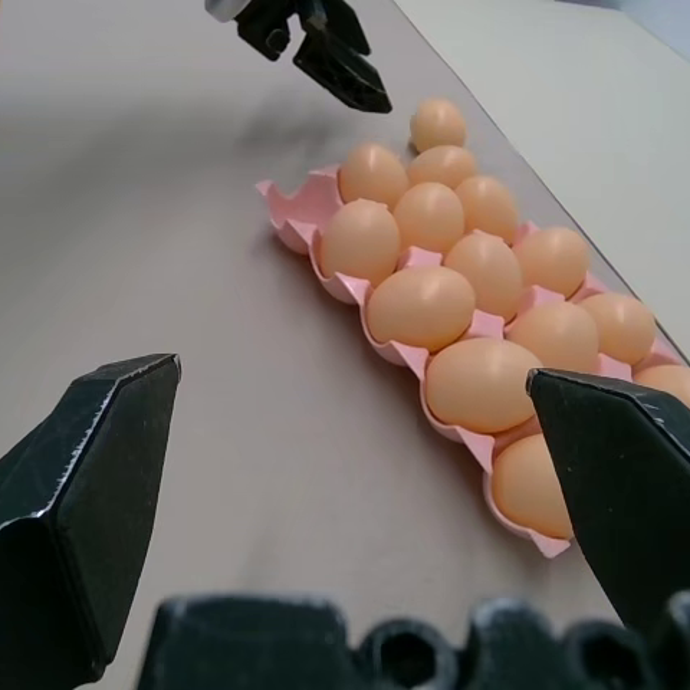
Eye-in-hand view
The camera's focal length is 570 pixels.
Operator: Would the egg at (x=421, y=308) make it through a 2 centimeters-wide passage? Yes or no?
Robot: no
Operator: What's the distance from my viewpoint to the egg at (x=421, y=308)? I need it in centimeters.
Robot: That's 25.8 centimeters.
